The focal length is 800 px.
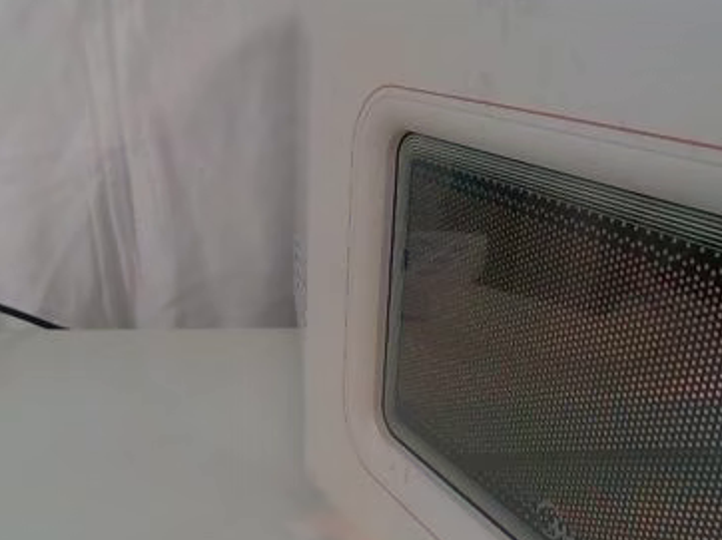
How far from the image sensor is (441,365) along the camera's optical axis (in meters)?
0.295

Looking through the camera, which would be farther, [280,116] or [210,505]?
[280,116]

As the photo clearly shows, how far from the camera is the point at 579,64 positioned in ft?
0.692

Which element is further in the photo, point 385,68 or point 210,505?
point 210,505

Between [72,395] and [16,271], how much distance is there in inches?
8.00

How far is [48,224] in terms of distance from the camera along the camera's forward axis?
0.656 m

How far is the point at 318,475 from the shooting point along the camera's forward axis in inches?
15.22

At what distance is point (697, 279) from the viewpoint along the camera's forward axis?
19.6cm

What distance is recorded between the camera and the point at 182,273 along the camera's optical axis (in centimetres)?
68.1

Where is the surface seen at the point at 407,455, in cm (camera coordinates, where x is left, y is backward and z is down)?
(-1.9, -31.6, 7.5)

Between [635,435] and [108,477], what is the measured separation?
0.986ft

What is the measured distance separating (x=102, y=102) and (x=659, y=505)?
0.544m

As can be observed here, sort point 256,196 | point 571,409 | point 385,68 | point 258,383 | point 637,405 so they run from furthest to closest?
point 256,196 → point 258,383 → point 385,68 → point 571,409 → point 637,405

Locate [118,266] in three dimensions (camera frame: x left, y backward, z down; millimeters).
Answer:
(207, -673, -3)

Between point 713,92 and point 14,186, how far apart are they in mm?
588

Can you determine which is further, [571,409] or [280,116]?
[280,116]

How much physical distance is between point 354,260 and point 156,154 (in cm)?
36.7

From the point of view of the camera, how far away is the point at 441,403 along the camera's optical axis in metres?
0.297

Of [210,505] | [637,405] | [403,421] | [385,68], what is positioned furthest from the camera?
[210,505]

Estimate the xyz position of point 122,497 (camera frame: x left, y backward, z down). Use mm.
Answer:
(124, -401, 118)

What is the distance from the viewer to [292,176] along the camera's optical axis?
0.665 meters

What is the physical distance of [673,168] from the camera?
191 millimetres

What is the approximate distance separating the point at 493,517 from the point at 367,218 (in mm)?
125
